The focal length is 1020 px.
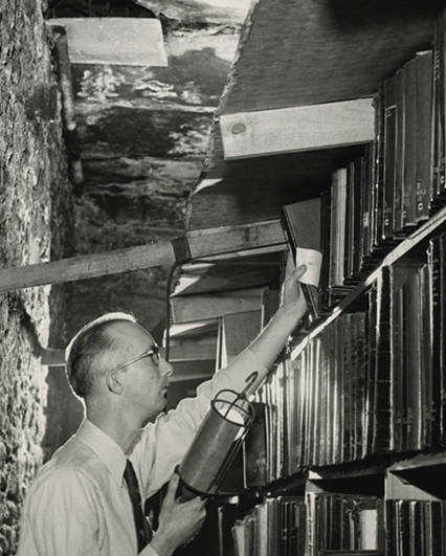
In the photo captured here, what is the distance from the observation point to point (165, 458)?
3.36 meters

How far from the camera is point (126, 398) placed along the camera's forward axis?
9.69 feet

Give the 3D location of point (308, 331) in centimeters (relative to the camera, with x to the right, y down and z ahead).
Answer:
(28, 17, 331)

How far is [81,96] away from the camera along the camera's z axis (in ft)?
18.4

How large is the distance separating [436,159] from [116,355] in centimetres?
135

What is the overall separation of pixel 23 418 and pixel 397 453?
2.50 metres

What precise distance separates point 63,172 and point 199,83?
1165mm

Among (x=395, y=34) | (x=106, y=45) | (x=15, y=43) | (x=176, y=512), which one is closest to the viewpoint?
(x=395, y=34)

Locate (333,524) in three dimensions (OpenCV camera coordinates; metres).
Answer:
(0.29, 0.64, 2.72)

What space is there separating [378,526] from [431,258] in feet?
2.50

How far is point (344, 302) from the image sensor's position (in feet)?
9.03

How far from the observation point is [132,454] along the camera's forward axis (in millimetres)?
3317

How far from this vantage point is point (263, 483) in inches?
160

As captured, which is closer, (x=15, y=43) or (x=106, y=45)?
(x=15, y=43)

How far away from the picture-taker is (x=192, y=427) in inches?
131

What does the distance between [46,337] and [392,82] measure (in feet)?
10.6

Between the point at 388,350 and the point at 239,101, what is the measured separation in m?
0.71

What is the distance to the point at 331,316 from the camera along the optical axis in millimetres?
2955

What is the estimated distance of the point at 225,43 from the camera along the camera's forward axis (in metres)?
5.03

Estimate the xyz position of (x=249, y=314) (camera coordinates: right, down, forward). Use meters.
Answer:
(0.12, 0.17, 4.73)

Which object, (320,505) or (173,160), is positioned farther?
(173,160)

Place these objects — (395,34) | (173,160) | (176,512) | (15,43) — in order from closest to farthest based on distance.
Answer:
1. (395,34)
2. (176,512)
3. (15,43)
4. (173,160)
